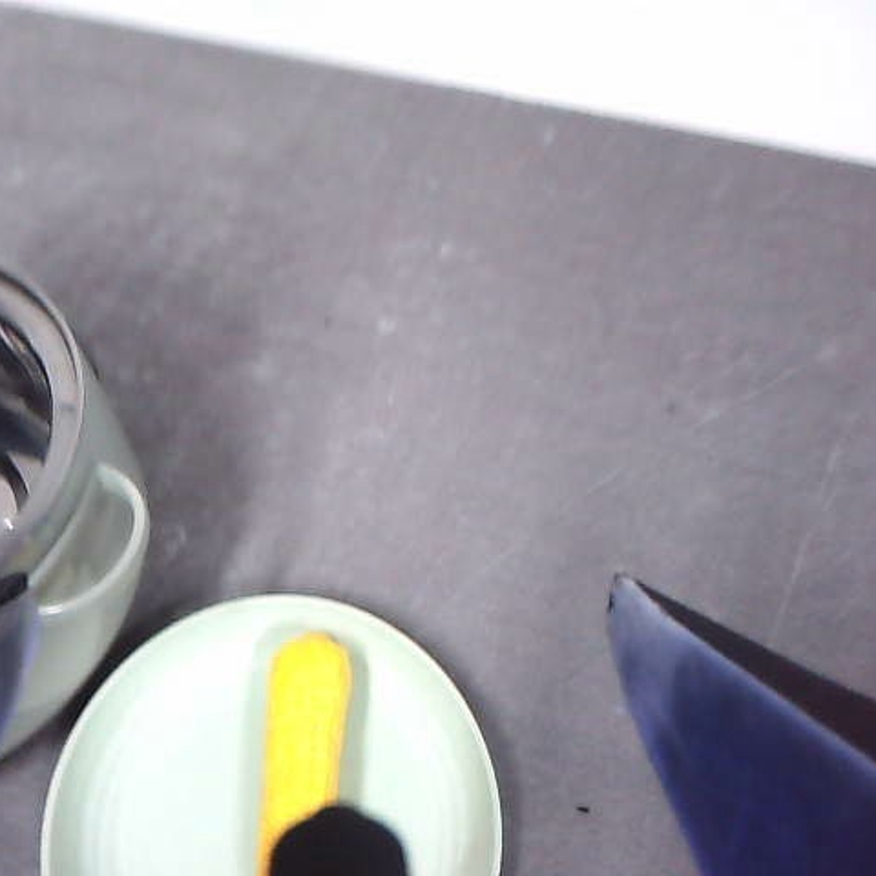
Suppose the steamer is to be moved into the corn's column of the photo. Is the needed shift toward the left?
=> no
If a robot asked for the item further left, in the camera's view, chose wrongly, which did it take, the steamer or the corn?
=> the corn
